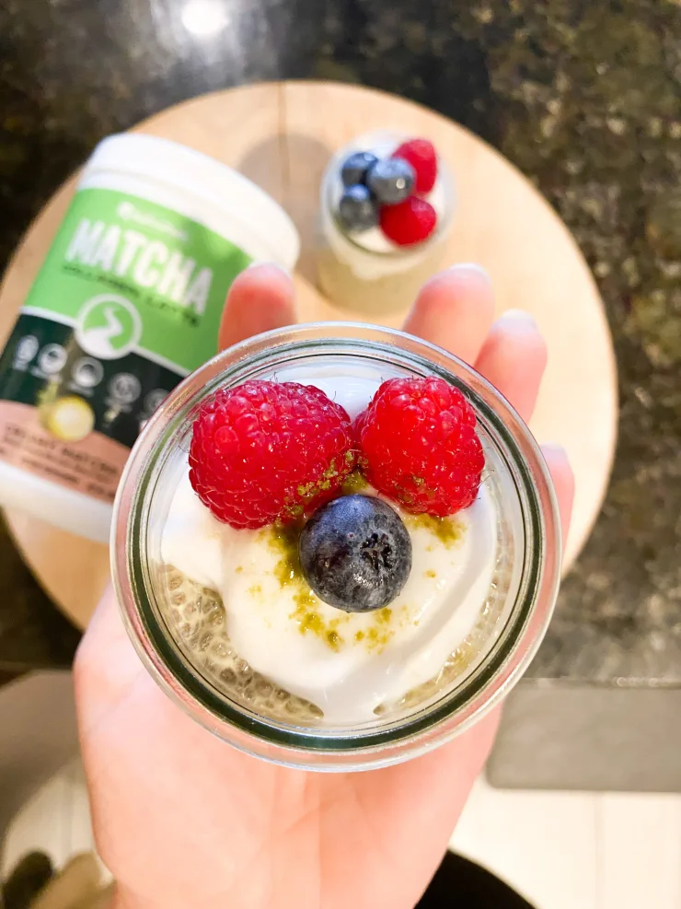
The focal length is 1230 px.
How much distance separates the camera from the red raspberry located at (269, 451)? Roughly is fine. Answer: Depth: 171 millimetres.
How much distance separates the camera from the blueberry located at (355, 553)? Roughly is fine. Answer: Depth: 170 millimetres.
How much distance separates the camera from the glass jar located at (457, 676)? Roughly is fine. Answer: Depth: 190 millimetres.
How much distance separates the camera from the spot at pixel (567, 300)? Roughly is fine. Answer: Depth: 252 millimetres.
